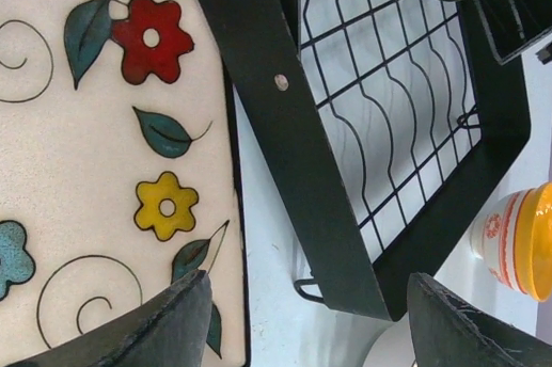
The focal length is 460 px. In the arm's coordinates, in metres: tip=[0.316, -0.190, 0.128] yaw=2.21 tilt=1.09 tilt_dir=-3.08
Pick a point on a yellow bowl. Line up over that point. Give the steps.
Yellow bowl: pixel (539, 221)
Spot straight below the gripper: (145, 258)
Offset right in the picture ~ 0.412 m
Offset up in the picture ~ 0.011 m
Picture right, in the arm's axes = (cos(yaw), sin(yaw)) = (cos(2.21), sin(2.21)) = (-0.597, 0.803)
Picture up, in the arm's axes = (-sin(yaw), cos(yaw)) = (-0.803, -0.597)
Move = offset right * picture right + offset up * picture up = 0.412 * (-0.597, 0.803) + 0.011 * (-0.803, -0.597) = (-0.255, 0.324) m
Target = tip + move = (0.316, -0.190) + (-0.255, 0.324) = (0.061, 0.134) m
Length of the move = sqrt((-0.255)**2 + 0.324**2) = 0.412 m
Already lined up (within 0.02 m)? 0.412 >= 0.02, so no
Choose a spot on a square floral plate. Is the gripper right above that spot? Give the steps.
Square floral plate: pixel (49, 163)
Spot straight below the gripper: (145, 258)
Offset right in the picture ~ -0.042 m
Offset up in the picture ~ 0.044 m
Picture right, in the arm's axes = (cos(yaw), sin(yaw)) = (cos(2.21), sin(2.21)) = (-0.597, 0.803)
Picture up, in the arm's axes = (-sin(yaw), cos(yaw)) = (-0.803, -0.597)
Move = offset right * picture right + offset up * picture up = -0.042 * (-0.597, 0.803) + 0.044 * (-0.803, -0.597) = (-0.010, -0.060) m
Target = tip + move = (0.316, -0.190) + (-0.010, -0.060) = (0.306, -0.250) m
Length of the move = sqrt((-0.010)**2 + (-0.060)**2) = 0.061 m
Lined up (within 0.02 m)? 0.061 >= 0.02, so no
